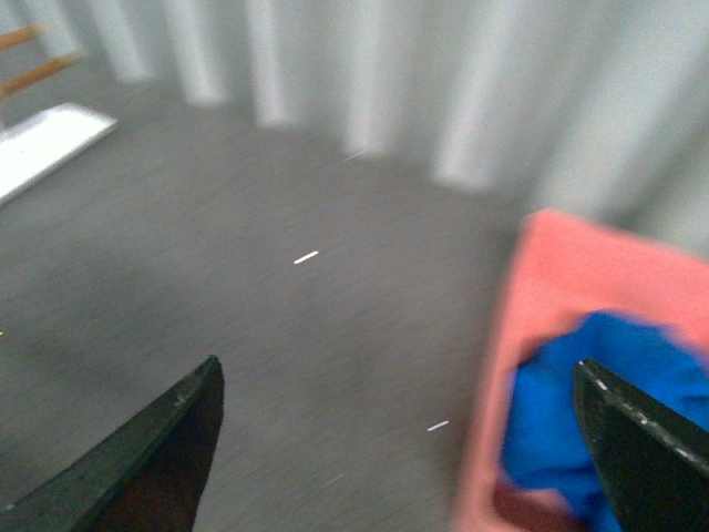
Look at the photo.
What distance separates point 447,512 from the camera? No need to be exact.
34 centimetres
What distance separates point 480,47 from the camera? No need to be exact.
51 centimetres
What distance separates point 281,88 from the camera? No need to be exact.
65 centimetres
